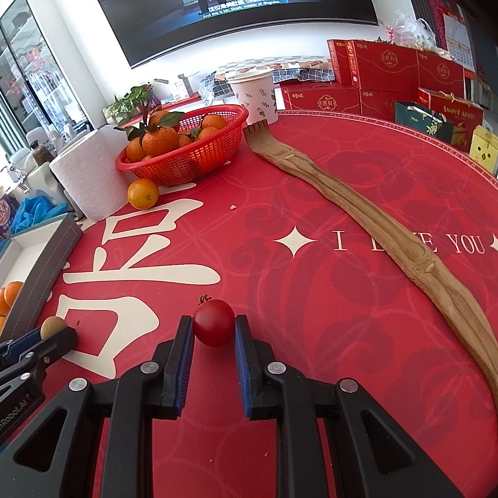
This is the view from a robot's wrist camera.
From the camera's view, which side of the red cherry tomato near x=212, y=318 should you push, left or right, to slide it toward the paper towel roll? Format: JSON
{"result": "right"}

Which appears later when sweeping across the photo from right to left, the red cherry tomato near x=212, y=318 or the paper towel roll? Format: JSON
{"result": "the paper towel roll"}

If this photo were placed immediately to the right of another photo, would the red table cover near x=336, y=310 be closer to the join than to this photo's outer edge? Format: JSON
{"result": "no"}

